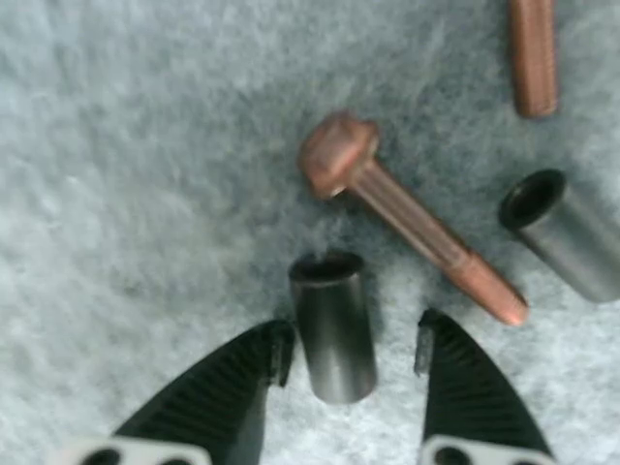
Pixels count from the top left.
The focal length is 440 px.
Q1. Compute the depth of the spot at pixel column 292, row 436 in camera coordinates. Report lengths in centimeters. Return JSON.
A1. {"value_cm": 15.5}

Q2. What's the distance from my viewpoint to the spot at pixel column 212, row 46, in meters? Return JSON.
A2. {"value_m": 0.111}

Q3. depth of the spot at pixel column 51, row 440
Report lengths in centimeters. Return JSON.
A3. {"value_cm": 14.7}

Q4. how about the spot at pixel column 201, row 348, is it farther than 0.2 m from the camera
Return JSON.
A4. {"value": false}

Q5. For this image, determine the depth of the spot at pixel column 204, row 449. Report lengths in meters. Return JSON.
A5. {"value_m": 0.078}

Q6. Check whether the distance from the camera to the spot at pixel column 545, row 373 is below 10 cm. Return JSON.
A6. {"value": false}

